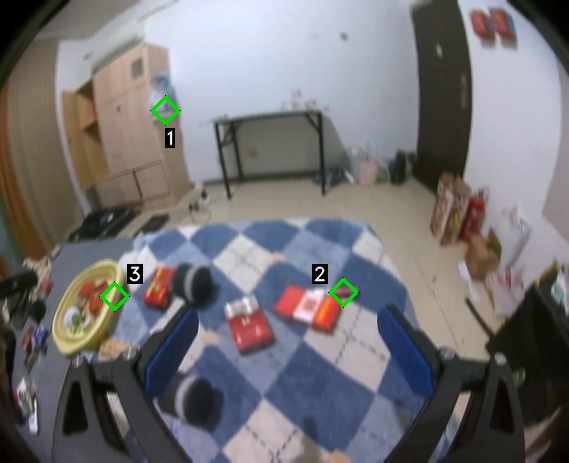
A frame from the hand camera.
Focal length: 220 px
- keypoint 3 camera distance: 363 millimeters
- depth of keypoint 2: 361 millimeters
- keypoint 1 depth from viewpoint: 1424 millimeters
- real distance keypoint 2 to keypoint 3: 473 millimeters
